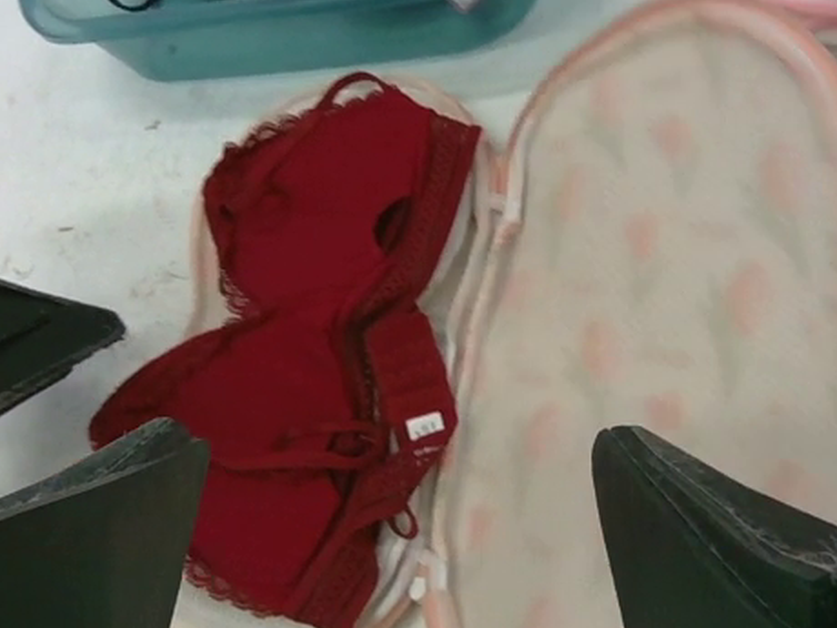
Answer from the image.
### Are my fingertips within 60 cm of the teal bin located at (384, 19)?
Yes.

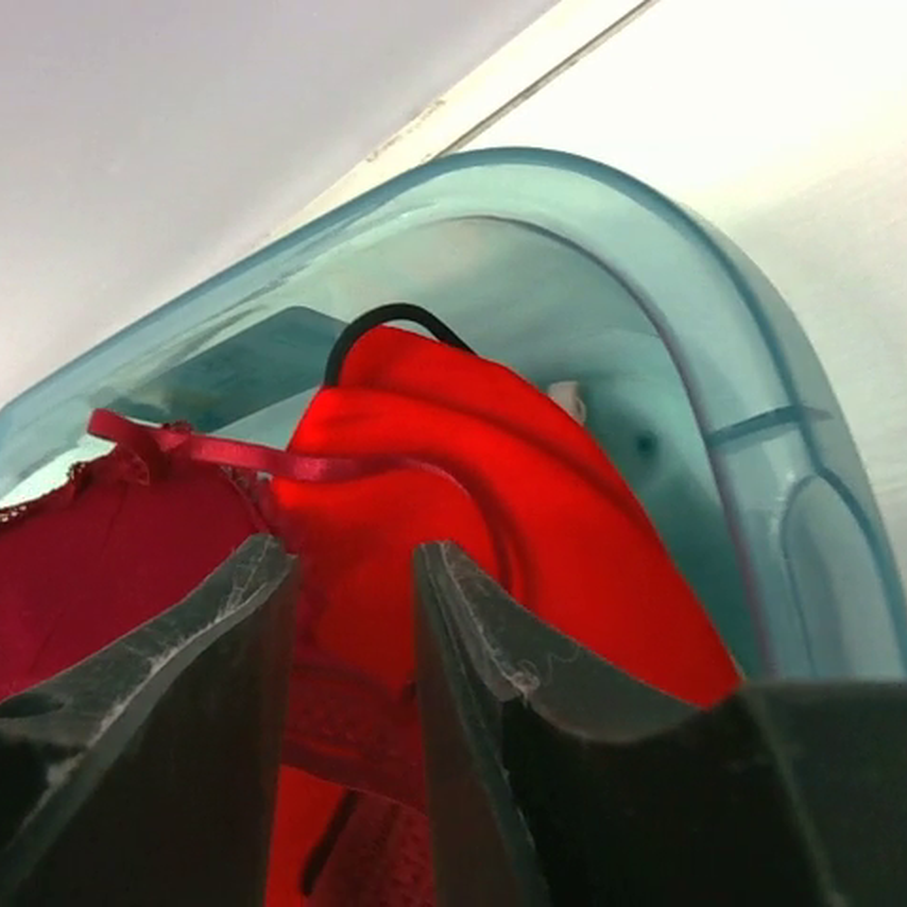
### Are my fingertips within 17 cm of the teal bin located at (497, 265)?
Yes.

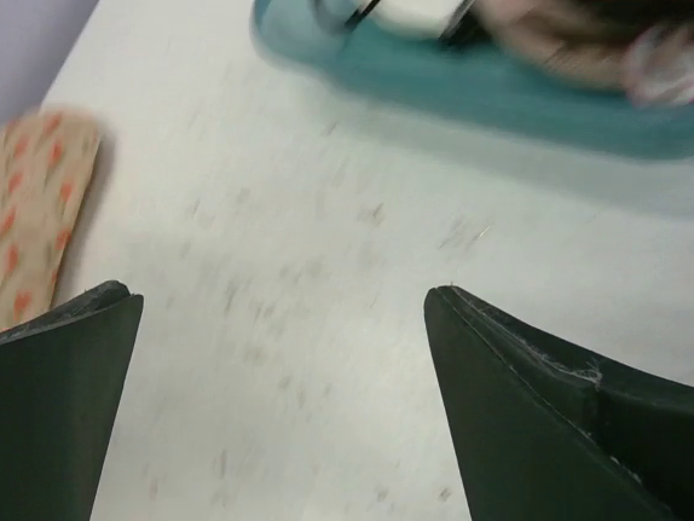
### Are my fingertips within 70 cm of the laundry bag located at (473, 85)?
Yes.

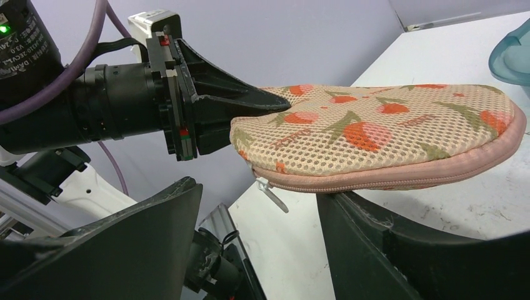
### Are my fingertips within 75 cm of the teal bin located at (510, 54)?
Yes.

